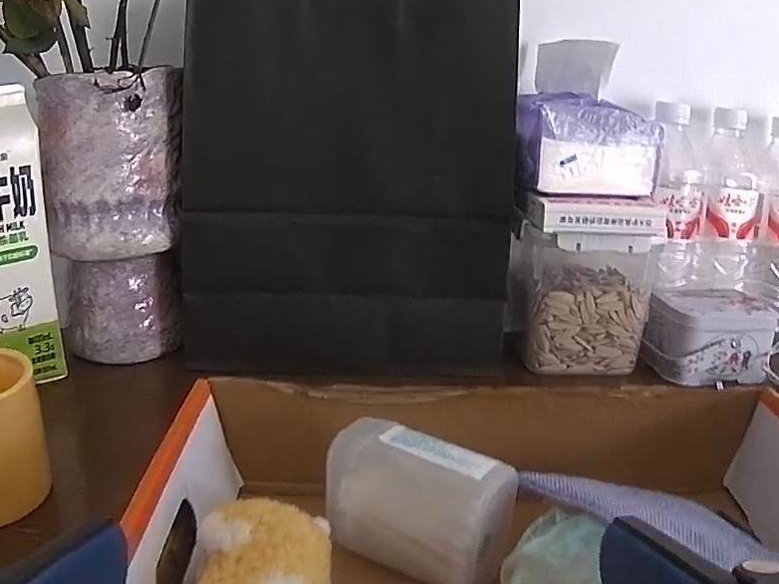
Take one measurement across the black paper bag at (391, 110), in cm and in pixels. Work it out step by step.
Real size ≈ 24.6 cm
Edge pixels: (184, 106), (513, 113)
Size in pixels = √((513 - 184)² + (113 - 106)²) = 329 px
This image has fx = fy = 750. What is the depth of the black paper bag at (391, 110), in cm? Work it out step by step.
Depth = focal length · real size / size in pixels = 750 · 24.6 / 329 = 56.1 cm
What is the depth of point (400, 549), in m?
0.337
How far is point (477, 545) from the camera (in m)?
0.318
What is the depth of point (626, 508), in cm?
30.9
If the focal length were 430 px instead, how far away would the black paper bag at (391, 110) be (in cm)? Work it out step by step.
Depth = focal length · real size / size in pixels = 430 · 24.6 / 329 = 32.2 cm
